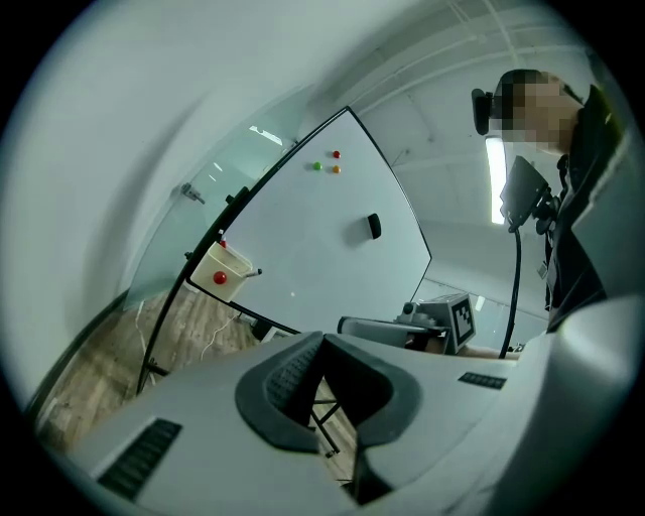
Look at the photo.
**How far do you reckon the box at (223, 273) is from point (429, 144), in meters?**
3.027 m

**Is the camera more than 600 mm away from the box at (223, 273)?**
No

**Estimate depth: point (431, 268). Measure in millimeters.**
2751 mm

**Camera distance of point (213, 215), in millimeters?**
1076 mm

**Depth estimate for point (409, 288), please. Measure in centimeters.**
94.3 cm

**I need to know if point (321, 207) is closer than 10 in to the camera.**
No

